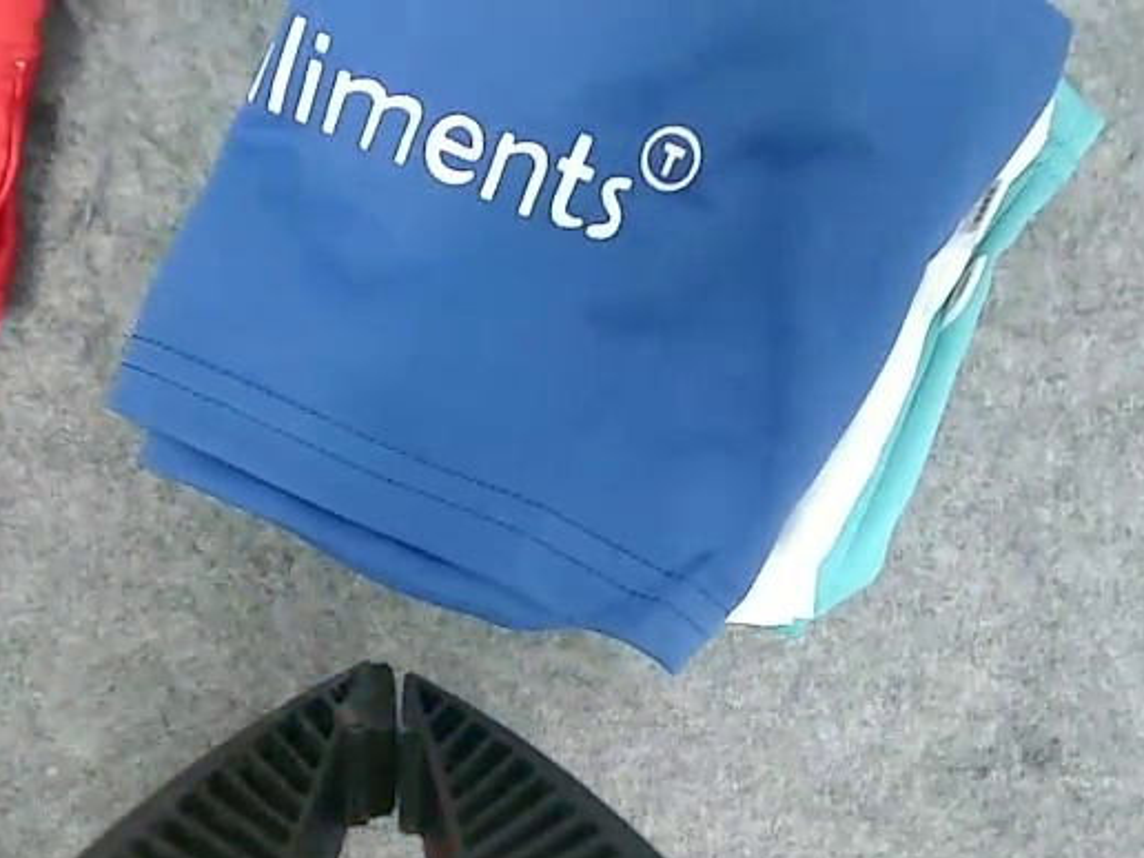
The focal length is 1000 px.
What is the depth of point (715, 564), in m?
0.207
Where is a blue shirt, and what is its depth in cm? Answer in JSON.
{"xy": [619, 333], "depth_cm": 20.7}
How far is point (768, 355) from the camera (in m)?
0.204
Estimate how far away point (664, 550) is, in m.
0.205
